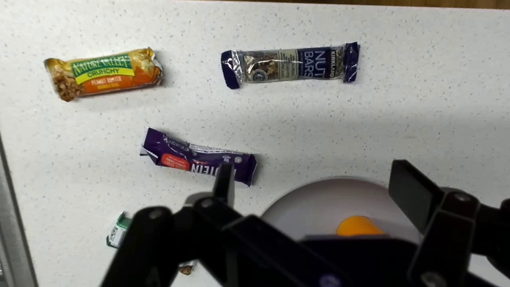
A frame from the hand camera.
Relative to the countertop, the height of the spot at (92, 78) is 1.0 in.
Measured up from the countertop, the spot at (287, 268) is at 12.2 in.
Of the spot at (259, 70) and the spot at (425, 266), the spot at (425, 266) is higher.
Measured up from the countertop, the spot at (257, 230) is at 11.5 in.
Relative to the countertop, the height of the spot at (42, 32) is 0.0 in.
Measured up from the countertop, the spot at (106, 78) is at 1.0 in.
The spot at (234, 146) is 0.0 in above the countertop.
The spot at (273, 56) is 0.6 in above the countertop.
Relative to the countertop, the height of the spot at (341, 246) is 11.6 in.
